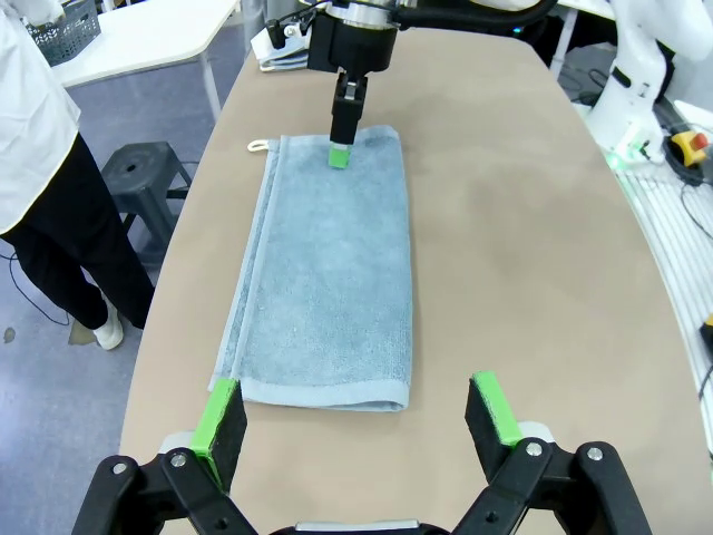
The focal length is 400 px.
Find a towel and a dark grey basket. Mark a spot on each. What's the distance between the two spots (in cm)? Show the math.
Towel: pixel (324, 269), depth ≈ 40.8 cm
Dark grey basket: pixel (61, 25), depth ≈ 77.8 cm
Offset in the image plane ≈ 108.9 cm
Depth offset = 77.8 - 40.8 = 37.0 cm
Distance = √(offset in the image plane² + depth offset²) = √(108.9² + 37.0²) = 115.0 cm
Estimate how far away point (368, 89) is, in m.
0.604
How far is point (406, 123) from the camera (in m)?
0.550
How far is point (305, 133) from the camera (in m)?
0.541
